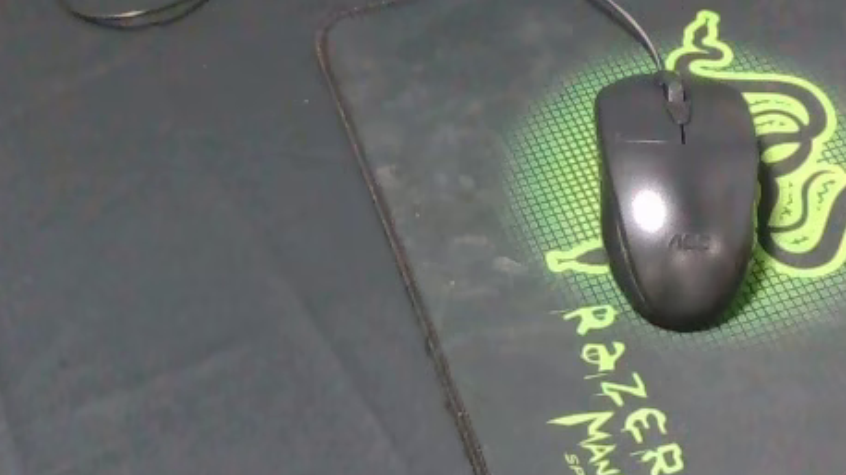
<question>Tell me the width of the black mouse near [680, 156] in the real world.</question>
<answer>It's about 5.3 centimeters across.</answer>
